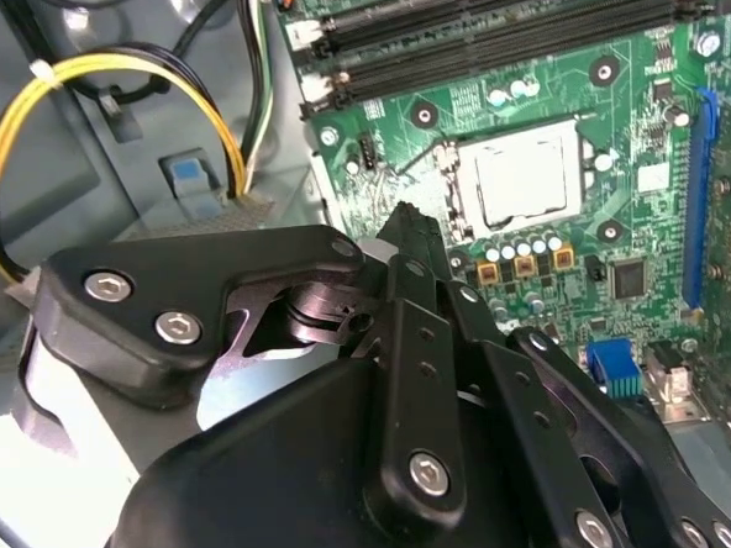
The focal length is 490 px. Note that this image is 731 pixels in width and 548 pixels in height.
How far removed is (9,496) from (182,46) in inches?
7.08

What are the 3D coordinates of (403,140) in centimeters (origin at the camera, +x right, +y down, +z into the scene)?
(1.7, -6.0, 21.9)

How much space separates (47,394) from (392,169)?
176 millimetres

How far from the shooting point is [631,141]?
0.689 ft

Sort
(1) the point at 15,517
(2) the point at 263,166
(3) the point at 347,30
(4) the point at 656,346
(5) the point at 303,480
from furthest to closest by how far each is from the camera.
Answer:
(4) the point at 656,346 → (2) the point at 263,166 → (3) the point at 347,30 → (1) the point at 15,517 → (5) the point at 303,480

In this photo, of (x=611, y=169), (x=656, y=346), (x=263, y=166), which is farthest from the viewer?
(x=656, y=346)

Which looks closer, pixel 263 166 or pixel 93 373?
pixel 93 373

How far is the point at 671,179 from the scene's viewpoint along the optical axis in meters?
0.217

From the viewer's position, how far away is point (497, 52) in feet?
0.631

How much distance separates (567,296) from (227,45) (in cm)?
20.6

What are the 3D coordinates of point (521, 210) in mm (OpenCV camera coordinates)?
(73, -30, 225)

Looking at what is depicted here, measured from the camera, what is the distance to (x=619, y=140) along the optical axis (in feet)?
0.690

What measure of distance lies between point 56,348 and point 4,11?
8.10 inches

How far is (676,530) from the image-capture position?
0.258 feet

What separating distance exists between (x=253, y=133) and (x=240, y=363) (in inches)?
5.48

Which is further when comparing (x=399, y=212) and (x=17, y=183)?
(x=17, y=183)

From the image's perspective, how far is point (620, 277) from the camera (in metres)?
0.243

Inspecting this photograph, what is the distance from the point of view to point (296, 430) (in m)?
0.069

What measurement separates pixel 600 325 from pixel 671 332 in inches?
1.54

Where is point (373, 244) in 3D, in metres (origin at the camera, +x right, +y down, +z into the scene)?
(0.002, -0.008, 0.137)

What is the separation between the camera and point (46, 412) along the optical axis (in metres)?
0.081

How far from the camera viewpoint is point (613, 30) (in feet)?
0.605

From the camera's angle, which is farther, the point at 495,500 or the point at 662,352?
the point at 662,352
